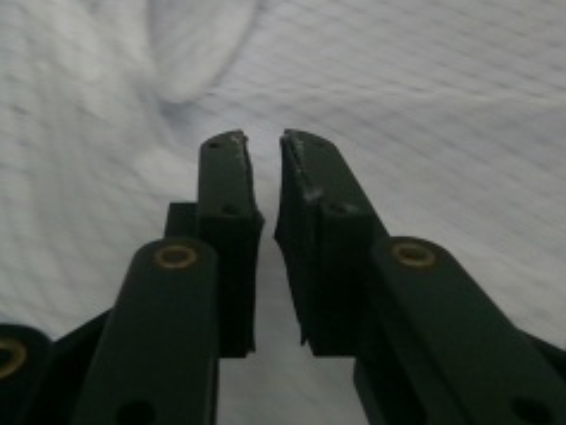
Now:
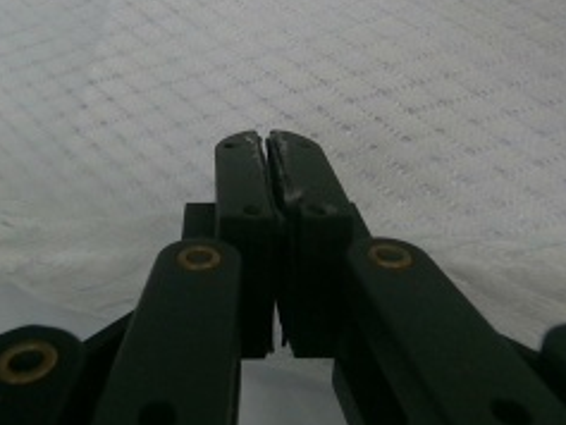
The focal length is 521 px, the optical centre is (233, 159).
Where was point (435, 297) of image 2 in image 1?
on the gripper
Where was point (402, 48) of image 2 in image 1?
hidden
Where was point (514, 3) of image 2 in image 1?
hidden
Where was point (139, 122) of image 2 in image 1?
out of view
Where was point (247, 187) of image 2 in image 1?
on the gripper
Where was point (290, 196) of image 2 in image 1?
on the gripper
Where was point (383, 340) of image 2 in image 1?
on the gripper
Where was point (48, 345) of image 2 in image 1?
on the gripper
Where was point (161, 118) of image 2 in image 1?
out of view
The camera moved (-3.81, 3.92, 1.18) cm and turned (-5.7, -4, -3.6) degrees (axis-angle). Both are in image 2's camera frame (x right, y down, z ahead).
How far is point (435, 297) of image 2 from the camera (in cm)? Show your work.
Match in image 1: it moves with the camera, so can't triangulate
Estimated depth ≈ 6.3 cm
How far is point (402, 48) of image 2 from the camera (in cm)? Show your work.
Match in image 1: hidden, so can't triangulate
Estimated depth ≈ 12.3 cm
